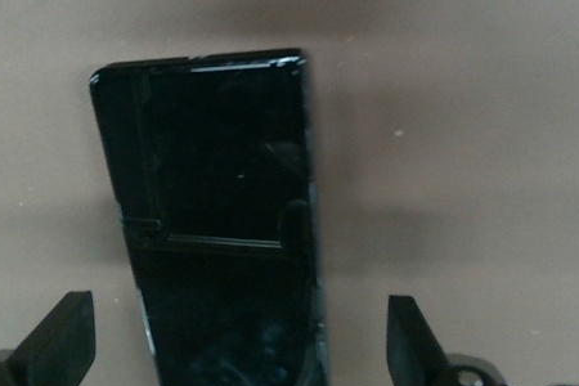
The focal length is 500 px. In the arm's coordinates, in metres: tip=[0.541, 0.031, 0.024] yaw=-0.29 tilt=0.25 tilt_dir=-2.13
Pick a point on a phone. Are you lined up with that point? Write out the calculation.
Phone: at (218, 241)
Where the gripper would land: (252, 267)
Gap right in the picture ≈ -0.013 m
Gap up in the picture ≈ 0.011 m
Picture right, in the arm's axes = (cos(yaw), sin(yaw)) = (cos(-0.29), sin(-0.29)) = (0.958, -0.286)
Picture up, in the arm's axes = (-sin(yaw), cos(yaw)) = (0.286, 0.958)
Move = gap right × picture right + gap up × picture up = -0.013 × (0.958, -0.286) + 0.011 × (0.286, 0.958) = (-0.009, 0.014) m
New position = tip + move = (0.541, 0.031) + (-0.009, 0.014) = (0.532, 0.045) m
Distance to move = √((-0.009)² + 0.014²) = 0.017 m
Lined up (within 0.02 m)? 0.017 < 0.02, so yes
